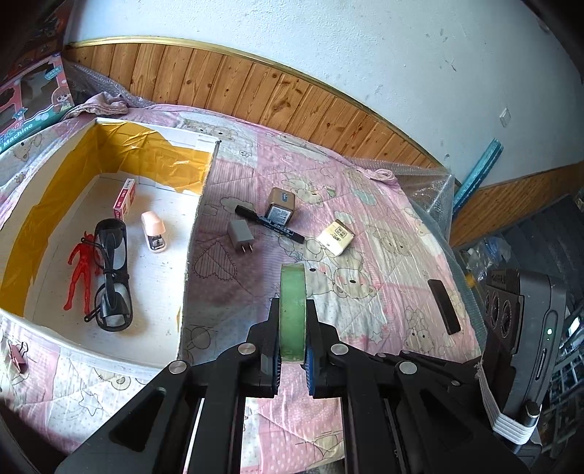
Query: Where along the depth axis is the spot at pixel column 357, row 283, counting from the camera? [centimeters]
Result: ~41.3 cm
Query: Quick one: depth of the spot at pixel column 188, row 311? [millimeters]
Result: ~247 mm
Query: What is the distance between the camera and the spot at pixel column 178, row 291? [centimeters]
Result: ~25.6 cm
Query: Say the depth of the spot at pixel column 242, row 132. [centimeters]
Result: ~59.4 cm
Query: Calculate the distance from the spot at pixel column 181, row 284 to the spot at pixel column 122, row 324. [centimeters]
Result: ~9.7 cm
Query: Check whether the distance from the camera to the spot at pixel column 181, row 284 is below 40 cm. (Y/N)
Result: Y
